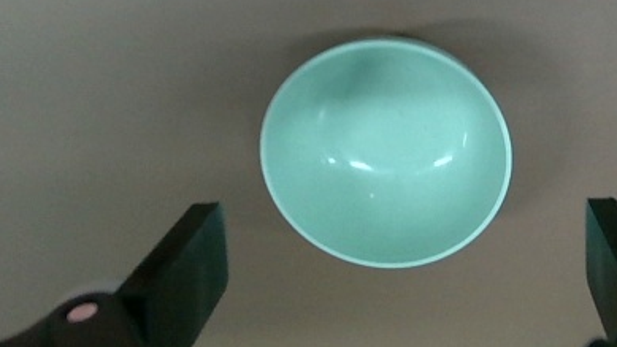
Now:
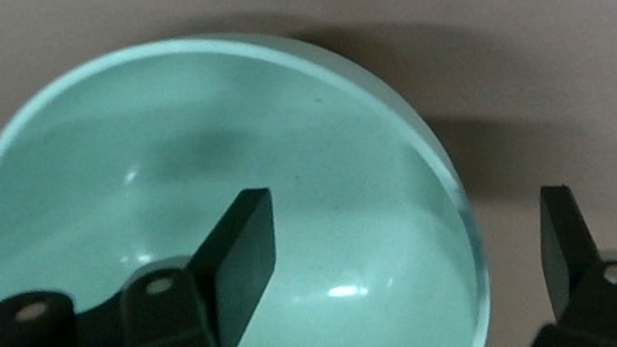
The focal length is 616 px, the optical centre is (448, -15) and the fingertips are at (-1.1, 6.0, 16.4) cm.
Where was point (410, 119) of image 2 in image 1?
[468, 66]
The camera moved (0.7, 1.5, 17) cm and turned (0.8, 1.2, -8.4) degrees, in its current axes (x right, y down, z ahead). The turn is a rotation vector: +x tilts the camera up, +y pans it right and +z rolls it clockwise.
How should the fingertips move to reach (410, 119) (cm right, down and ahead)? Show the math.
Match in image 1: (468, 66)
Lens distortion: small
Corrected for the turn = (468, 66) rotated by (-0.8, -1.2, 8.4) degrees = (442, 76)
Parallax in y = 76 - 119 = -43 px
Pixels from centre = 76 - (-15) = 91 px
Depth = (focal length × move down - pixels from centre × move ahead) / parallax = (616 × 1.5 - 91 × 17) / (-43) = (924 - 1547) / (-43) = -623 / (-43) = 14.5 cm
Right of the camera = (x - centre x) × depth / focal length = (410 - 448) × 14.5 / 616 = -0.9 cm
Down from the camera = (y - centre y) × depth / focal length = (119 - (-15)) × 14.5 / 616 = 3.2 cm
From the fingertips = (right, down, depth) - fingertips = (-0.9, 3.2, 14.5) - (-1.1, 6.0, 16.4) = (0.2, -2.8, -1.9) cm
If I closed now, would that point be between the fingertips? no
